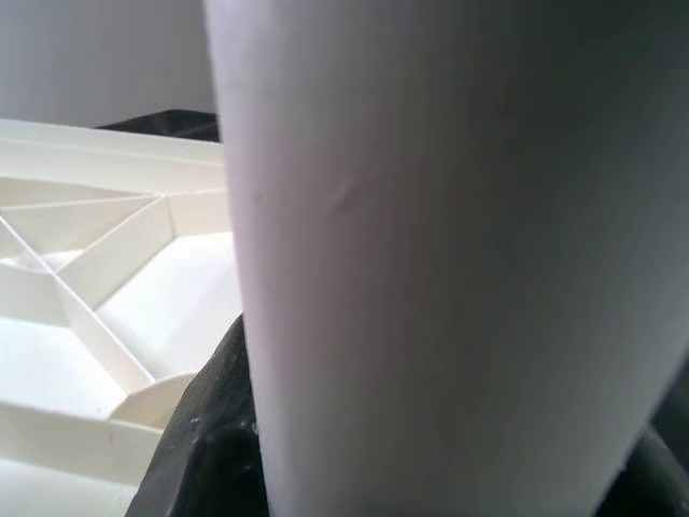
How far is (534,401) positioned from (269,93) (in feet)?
0.159

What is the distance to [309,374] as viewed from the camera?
0.185 ft

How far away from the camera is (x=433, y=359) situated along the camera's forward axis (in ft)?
0.168

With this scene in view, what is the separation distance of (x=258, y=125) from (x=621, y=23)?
38 millimetres

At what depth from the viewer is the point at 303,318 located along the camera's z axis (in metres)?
0.055

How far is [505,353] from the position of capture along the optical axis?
50 mm

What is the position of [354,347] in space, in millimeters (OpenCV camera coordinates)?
(1, 11, 53)

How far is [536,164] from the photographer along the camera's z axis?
0.140 ft

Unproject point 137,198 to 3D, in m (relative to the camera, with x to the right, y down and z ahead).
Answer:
(-0.153, -0.040, 0.311)

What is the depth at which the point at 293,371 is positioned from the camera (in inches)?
2.27

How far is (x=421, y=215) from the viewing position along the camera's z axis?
0.149 ft

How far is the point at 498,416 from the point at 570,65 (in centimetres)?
4.0

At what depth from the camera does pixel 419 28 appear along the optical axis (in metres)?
0.040

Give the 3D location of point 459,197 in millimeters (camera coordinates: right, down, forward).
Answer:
(11, -6, 44)

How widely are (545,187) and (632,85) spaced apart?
0.040ft

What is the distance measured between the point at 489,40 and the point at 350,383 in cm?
4.1

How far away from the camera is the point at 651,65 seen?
0.041 metres

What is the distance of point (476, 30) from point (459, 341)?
32 millimetres
